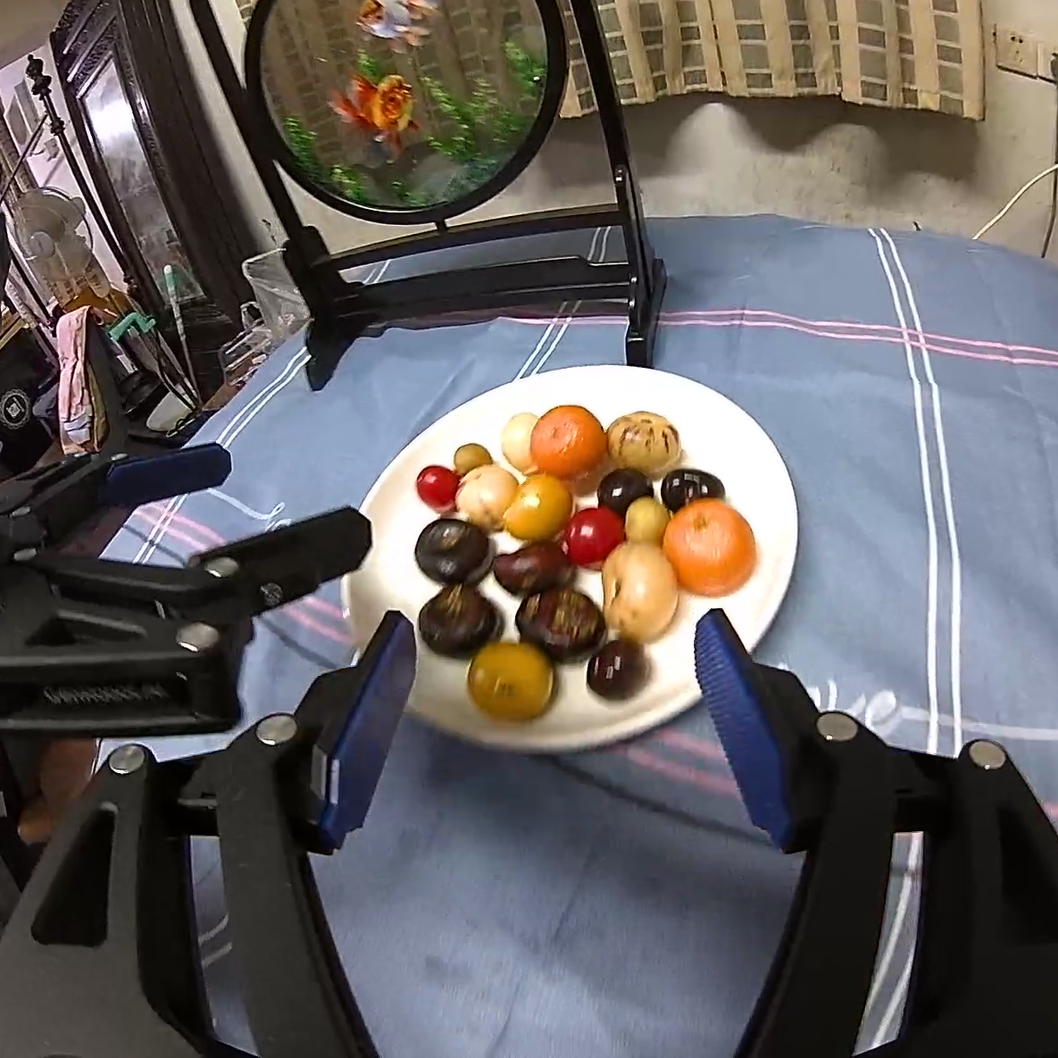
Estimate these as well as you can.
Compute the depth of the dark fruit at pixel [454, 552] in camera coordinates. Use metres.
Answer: 0.300
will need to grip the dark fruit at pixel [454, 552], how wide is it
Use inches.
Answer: 1.8
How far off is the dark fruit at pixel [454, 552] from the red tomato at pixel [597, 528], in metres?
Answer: 0.081
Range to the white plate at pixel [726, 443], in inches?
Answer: 12.3
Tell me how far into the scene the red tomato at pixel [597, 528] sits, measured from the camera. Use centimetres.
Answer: 28.8
